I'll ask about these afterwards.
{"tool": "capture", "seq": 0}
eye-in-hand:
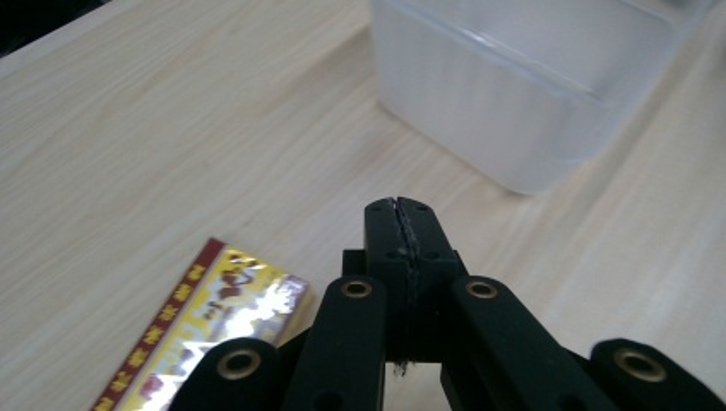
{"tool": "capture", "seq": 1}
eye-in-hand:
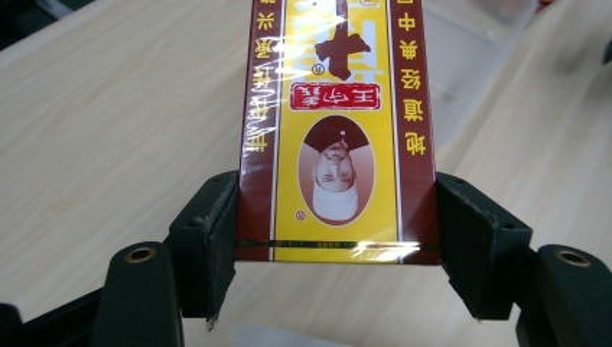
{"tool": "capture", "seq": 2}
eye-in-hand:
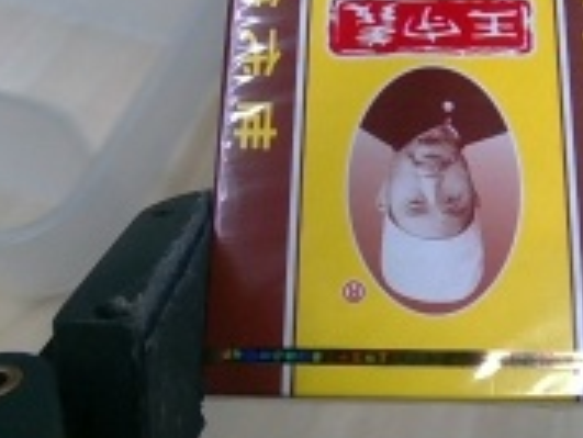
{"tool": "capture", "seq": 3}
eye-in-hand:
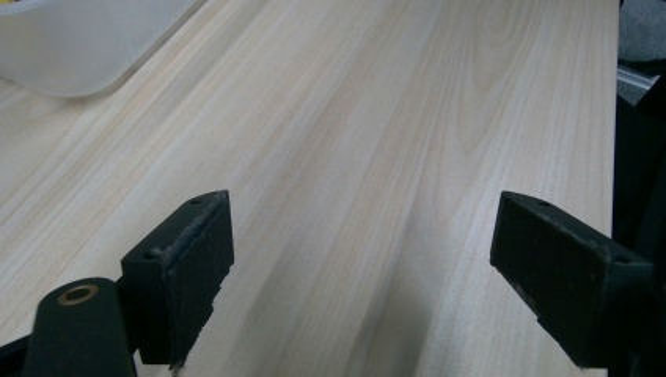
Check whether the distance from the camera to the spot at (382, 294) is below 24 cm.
Yes.
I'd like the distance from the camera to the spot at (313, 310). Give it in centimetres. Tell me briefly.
Roughly 11.9 cm.
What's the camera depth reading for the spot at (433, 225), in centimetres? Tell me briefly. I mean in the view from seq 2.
Estimated at 9.0 cm.
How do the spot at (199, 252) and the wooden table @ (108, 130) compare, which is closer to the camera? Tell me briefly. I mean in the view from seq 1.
It looks like the spot at (199, 252) is nearer.
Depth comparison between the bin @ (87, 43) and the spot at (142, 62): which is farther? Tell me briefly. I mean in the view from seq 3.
The spot at (142, 62), I'd say.
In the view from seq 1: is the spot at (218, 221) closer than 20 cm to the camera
Yes.
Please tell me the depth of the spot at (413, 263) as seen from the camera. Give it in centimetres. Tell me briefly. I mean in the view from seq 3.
Its depth is about 13.0 cm.
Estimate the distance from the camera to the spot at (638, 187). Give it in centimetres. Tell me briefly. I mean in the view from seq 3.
24.1 cm or so.
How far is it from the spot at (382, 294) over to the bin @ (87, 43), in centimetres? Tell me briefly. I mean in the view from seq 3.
I get 14.7 cm.
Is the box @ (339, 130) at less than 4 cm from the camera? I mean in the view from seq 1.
No.
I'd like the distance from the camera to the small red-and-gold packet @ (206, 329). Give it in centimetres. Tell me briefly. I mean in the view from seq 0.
Looks like 18.0 cm.
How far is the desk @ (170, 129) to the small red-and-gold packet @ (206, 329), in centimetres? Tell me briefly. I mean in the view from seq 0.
Close to 14.9 cm.
